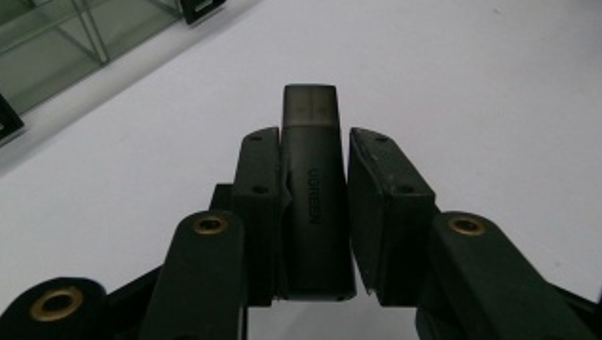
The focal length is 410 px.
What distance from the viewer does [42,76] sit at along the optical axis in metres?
0.172

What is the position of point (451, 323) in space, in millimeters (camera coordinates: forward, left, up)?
(68, -24, -25)

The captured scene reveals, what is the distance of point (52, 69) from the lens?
0.570ft

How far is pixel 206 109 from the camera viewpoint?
0.181m

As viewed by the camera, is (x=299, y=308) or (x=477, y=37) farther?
(x=477, y=37)

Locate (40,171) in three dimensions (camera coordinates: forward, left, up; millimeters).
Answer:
(160, 104, -1)

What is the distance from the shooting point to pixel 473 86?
0.637 ft

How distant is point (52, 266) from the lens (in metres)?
0.138

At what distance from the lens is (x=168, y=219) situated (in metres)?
0.150

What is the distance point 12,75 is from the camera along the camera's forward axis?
0.527ft

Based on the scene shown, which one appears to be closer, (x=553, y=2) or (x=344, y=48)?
(x=344, y=48)

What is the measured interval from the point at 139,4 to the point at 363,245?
0.164 meters

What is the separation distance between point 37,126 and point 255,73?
9.9 cm

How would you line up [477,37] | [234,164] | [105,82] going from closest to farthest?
[234,164], [105,82], [477,37]

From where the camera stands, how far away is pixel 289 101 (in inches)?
4.24

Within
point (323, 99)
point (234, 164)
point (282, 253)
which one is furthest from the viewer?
point (234, 164)

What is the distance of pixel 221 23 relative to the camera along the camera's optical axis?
0.710 feet

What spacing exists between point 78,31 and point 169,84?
0.043 m

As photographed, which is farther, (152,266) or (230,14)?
(230,14)

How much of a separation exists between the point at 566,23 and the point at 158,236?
0.233m

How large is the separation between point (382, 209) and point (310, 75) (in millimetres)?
130

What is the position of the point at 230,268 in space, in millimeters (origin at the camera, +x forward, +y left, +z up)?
(62, 11, -15)

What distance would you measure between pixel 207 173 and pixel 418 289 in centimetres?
10.3
